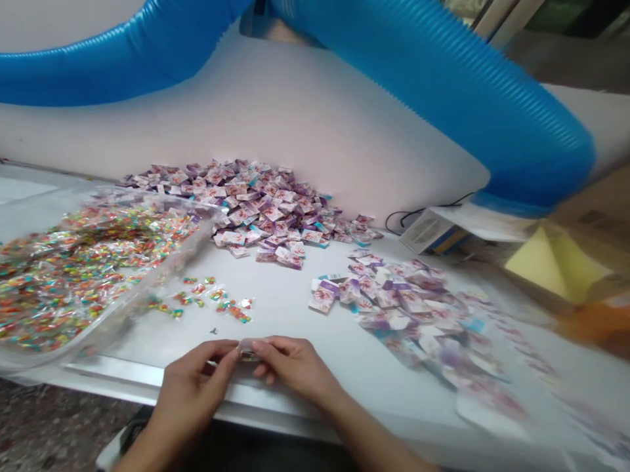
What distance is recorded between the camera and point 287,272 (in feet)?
1.668

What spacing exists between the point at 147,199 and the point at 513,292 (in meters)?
1.103

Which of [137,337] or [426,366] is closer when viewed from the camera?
[137,337]

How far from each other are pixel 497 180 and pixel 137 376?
879 millimetres

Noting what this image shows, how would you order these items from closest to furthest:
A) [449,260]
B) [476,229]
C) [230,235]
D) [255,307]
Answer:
[255,307], [230,235], [476,229], [449,260]

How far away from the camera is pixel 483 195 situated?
65.5 cm

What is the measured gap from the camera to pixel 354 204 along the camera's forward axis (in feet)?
2.822

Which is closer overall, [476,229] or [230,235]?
[230,235]

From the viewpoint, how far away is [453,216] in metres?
0.710

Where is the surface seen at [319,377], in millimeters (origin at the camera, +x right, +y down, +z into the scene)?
(4, 220, 247)

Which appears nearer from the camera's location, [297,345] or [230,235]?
[297,345]

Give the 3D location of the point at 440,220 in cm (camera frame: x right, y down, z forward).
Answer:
(37.3, -6.4, 76.2)

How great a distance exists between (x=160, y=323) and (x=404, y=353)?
16.55 inches

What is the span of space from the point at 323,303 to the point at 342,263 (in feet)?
0.665

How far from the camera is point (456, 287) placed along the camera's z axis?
688 millimetres

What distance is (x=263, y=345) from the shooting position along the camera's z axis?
0.267 metres

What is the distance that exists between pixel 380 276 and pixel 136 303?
20.93 inches

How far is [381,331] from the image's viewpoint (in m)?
0.427

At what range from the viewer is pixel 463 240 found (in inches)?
31.87

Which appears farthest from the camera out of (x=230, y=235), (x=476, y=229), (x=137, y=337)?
(x=476, y=229)

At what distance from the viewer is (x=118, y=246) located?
1.209 feet

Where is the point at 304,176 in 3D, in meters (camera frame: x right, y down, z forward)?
(-0.043, -0.277, 0.749)

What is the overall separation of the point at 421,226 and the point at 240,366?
0.756m
